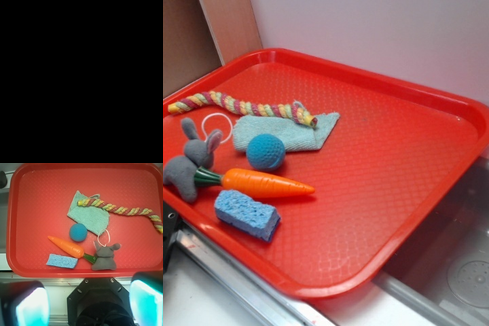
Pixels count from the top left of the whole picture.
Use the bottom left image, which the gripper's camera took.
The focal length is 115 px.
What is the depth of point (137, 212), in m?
0.280
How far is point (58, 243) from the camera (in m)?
0.276
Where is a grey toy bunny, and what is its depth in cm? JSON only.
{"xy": [105, 256], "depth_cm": 25.5}
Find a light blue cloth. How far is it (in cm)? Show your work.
Pixel: (88, 215)
Endpoints: (71, 202), (106, 226)
Size in the image = √((106 - 71)² + (226 - 202)²) = 42 px
Physical size ≈ 10.7 cm
Depth = focal length × physical size / size in the image = 115 × 10.7 / 42 = 29.3 cm
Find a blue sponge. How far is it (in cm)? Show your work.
Pixel: (62, 261)
Endpoints: (48, 259), (76, 264)
Size in the image = √((76 - 48)² + (264 - 259)²) = 28 px
Physical size ≈ 6.8 cm
Depth = focal length × physical size / size in the image = 115 × 6.8 / 28 = 27.9 cm
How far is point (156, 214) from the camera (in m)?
0.291
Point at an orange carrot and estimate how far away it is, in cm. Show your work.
Pixel: (65, 246)
Endpoints: (48, 236), (95, 261)
Size in the image = √((95 - 48)² + (261 - 236)²) = 53 px
Physical size ≈ 13.0 cm
Depth = focal length × physical size / size in the image = 115 × 13.0 / 53 = 28.2 cm
